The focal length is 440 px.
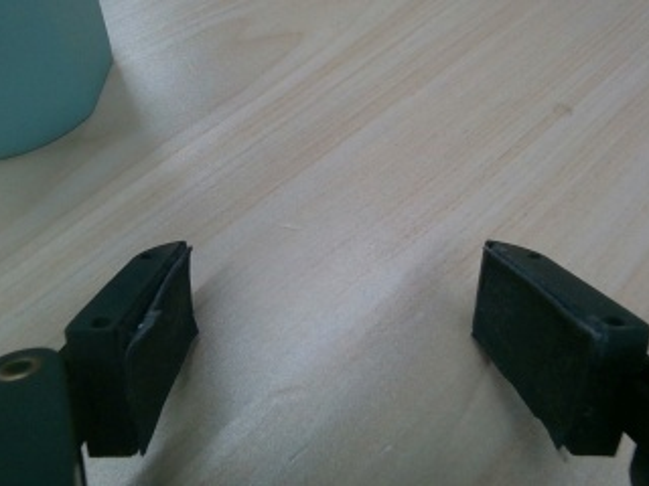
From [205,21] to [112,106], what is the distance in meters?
0.052

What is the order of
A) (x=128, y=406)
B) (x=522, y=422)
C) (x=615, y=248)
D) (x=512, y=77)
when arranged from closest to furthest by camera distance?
(x=128, y=406) → (x=522, y=422) → (x=615, y=248) → (x=512, y=77)

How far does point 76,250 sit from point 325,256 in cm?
6.7

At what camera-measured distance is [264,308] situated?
0.109 m

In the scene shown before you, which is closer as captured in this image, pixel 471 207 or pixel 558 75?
pixel 471 207

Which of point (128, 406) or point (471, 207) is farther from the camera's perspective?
point (471, 207)

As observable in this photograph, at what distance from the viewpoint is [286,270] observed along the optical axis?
11.5cm

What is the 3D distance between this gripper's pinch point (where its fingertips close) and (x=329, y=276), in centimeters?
0.1

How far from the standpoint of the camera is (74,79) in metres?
0.125

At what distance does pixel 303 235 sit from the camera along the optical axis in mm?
120

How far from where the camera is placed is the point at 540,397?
77 millimetres

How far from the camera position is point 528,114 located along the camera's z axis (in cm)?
14.8

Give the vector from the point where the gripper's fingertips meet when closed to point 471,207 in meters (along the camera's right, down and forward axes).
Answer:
(0.040, -0.018, 0.014)

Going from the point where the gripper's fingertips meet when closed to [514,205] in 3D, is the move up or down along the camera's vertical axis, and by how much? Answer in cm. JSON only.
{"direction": "up", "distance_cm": 1.8}

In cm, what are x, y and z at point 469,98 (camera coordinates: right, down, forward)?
(4.8, -4.8, 15.0)

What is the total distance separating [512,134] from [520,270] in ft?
0.252

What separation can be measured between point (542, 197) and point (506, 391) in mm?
59

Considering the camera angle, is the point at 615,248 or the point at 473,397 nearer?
the point at 473,397

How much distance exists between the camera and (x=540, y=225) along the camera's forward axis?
0.414ft

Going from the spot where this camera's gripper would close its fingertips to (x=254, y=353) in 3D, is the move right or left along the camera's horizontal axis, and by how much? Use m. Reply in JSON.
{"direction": "left", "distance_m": 0.018}

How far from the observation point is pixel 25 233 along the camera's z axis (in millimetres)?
114

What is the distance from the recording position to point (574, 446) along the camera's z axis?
2.84 inches

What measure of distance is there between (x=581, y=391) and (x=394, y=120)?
0.322ft

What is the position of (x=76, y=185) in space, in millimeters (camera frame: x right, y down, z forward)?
(-73, -17, 123)

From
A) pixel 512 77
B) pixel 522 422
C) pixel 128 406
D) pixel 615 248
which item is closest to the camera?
pixel 128 406

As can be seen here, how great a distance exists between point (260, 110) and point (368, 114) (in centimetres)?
3.5

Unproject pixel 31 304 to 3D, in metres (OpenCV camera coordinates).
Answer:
(-0.074, 0.016, 0.105)
